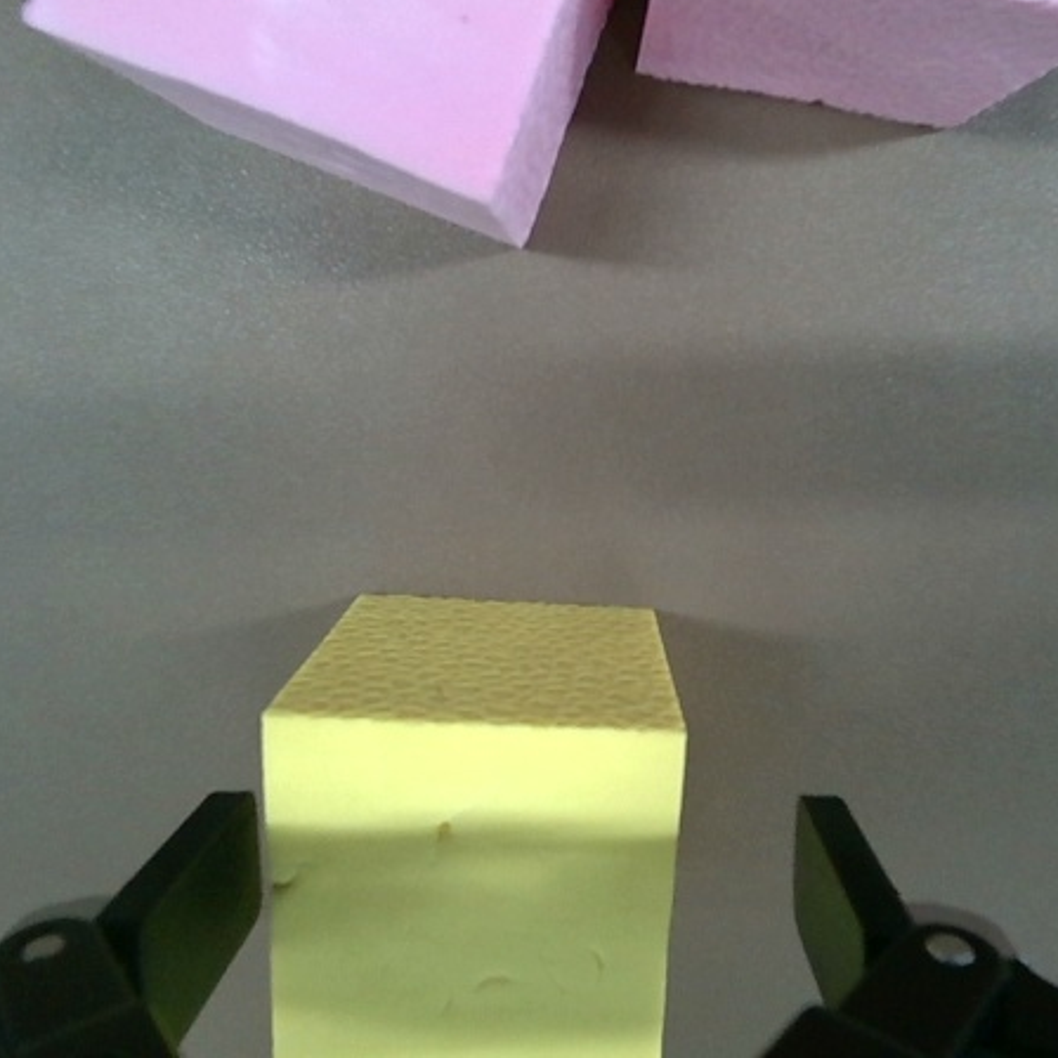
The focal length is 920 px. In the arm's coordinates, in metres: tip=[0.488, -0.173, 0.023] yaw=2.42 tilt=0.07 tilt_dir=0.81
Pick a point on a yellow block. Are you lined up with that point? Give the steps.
Yellow block: at (471, 832)
Going straight down, the gripper lands at: (526, 847)
Offset right in the picture: about -0.006 m
Offset up in the picture: about 0.019 m
Picture right, in the arm's axes = (cos(yaw), sin(yaw)) = (cos(2.42), sin(2.42)) = (-0.751, 0.661)
Picture up, in the arm's axes = (-sin(yaw), cos(yaw)) = (-0.661, -0.751)
Move = offset right * picture right + offset up * picture up = -0.006 * (-0.751, 0.661) + 0.019 * (-0.661, -0.751) = (-0.008, -0.018) m
Target = tip + move = (0.488, -0.173) + (-0.008, -0.018) = (0.480, -0.191) m
Distance to move = sqrt((-0.008)^2 + (-0.018)^2) = 0.01970 m
Lined up (within 0.02 m)? 0.01970 < 0.02, so yes
